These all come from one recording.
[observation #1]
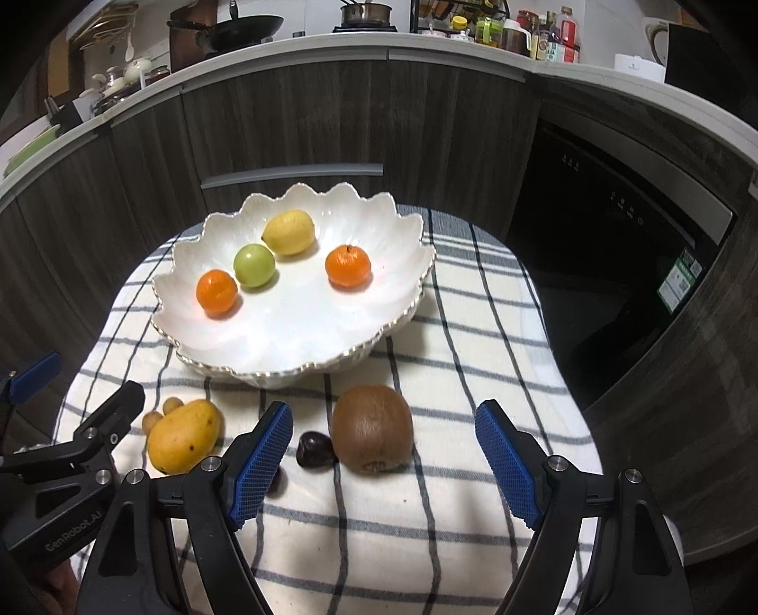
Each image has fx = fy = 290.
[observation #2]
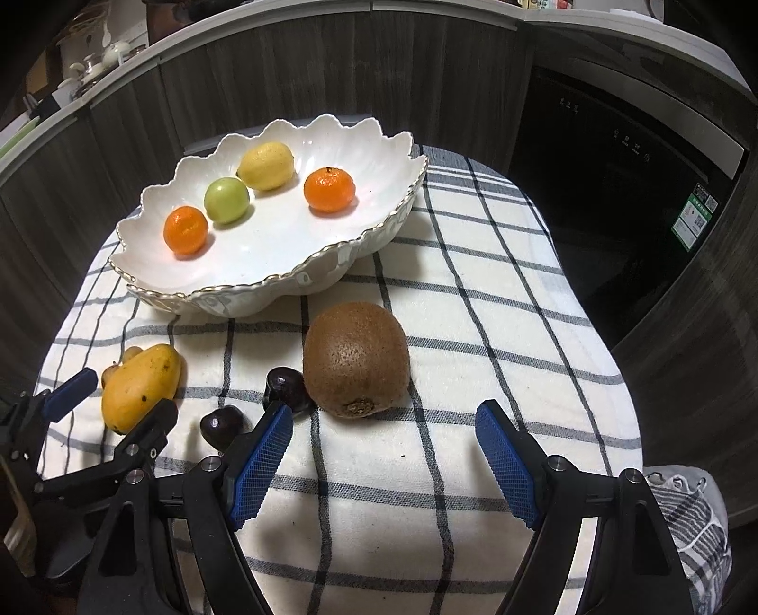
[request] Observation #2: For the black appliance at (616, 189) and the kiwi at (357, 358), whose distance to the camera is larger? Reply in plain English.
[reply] The black appliance.
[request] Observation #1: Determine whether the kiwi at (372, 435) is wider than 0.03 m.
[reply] yes
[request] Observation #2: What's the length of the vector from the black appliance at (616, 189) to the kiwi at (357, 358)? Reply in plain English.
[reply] Approximately 0.510 m.
